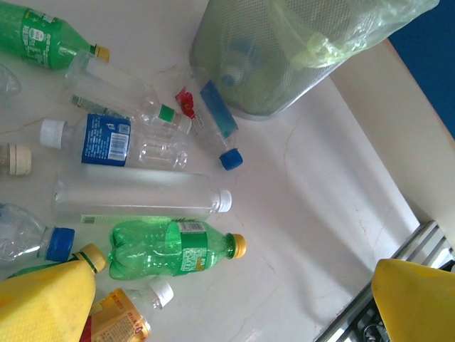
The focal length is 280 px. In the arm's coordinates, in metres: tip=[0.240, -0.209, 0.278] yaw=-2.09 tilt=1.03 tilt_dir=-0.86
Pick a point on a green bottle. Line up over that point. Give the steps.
Green bottle: pixel (163, 249)
Spot straight below the gripper: (123, 303)
Error right in the image ≈ 0.031 m
Error up in the image ≈ 0.052 m
Image right, in the arm's axes = (cos(yaw), sin(yaw)) = (cos(-2.09), sin(-2.09)) = (-0.496, -0.868)
Image up, in the arm's axes = (-sin(yaw), cos(yaw)) = (0.868, -0.496)
Move = error right × image right + error up × image up = 0.031 × (-0.496, -0.868) + 0.052 × (0.868, -0.496) = (0.030, -0.053) m
Target = tip + move = (0.240, -0.209) + (0.030, -0.053) = (0.270, -0.262) m
Distance to move = √(0.030² + (-0.053)²) = 0.061 m
Already lined up (within 0.02 m)? 0.061 ≥ 0.02, so no
